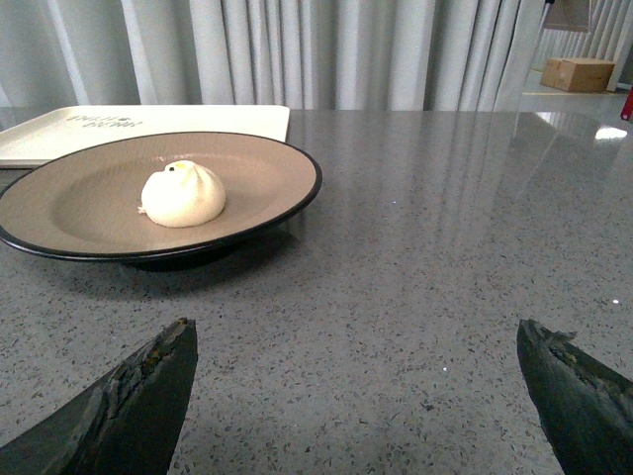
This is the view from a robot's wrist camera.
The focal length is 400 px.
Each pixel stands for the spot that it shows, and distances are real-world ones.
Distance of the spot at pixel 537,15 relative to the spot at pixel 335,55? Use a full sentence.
Between the spot at pixel 335,55 and the spot at pixel 537,15, the distance is 13.0 in.
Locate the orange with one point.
There isn't an orange in this view.
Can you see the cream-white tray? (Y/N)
Y
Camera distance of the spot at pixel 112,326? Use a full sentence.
In camera coordinates, the spot at pixel 112,326 has a depth of 8.8 in.
